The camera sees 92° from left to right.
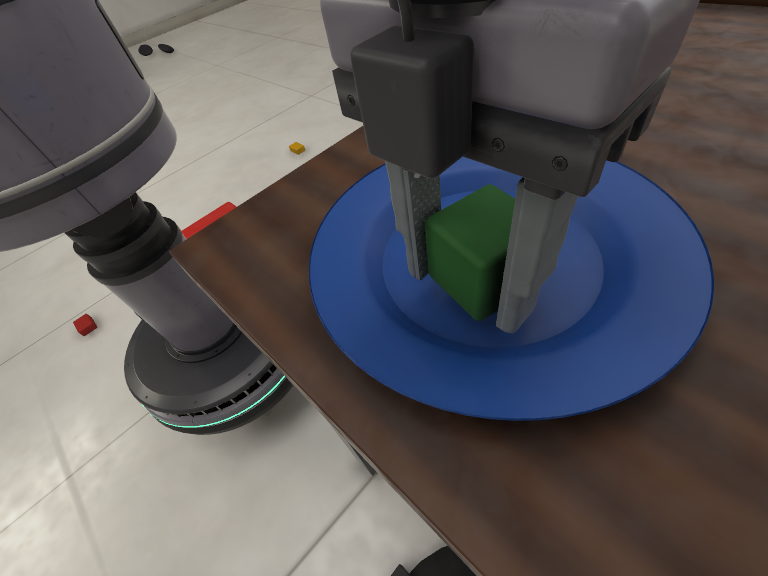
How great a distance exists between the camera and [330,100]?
2189 millimetres

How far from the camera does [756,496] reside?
0.167 metres

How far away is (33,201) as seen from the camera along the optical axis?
0.416 meters

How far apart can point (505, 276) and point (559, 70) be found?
99 mm

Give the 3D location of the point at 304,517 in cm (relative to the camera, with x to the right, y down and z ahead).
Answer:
(-17.9, 51.7, 83.0)

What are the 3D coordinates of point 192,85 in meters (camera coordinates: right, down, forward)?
(-1.403, -1.483, 2.699)

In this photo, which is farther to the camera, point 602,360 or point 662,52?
point 602,360

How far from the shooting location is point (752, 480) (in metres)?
0.171

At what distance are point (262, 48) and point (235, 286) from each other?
3.442 meters

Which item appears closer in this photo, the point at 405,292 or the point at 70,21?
the point at 405,292

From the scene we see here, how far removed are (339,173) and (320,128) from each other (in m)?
1.789

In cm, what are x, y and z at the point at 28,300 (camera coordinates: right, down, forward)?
(-139.4, 4.9, 144.5)

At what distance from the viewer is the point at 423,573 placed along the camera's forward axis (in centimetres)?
70.9

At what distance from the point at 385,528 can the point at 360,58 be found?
90.2 centimetres

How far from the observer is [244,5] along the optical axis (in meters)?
4.048

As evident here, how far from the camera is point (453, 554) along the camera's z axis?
722 millimetres

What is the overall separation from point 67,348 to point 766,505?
1.663 meters

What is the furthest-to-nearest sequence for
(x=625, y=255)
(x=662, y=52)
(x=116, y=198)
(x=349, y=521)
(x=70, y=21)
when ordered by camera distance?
(x=349, y=521)
(x=116, y=198)
(x=70, y=21)
(x=625, y=255)
(x=662, y=52)

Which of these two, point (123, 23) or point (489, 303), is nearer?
point (489, 303)

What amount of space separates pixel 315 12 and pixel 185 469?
3.942 meters

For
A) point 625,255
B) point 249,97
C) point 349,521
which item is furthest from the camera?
point 249,97

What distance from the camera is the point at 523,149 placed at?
4.48 inches

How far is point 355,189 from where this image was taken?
320 mm
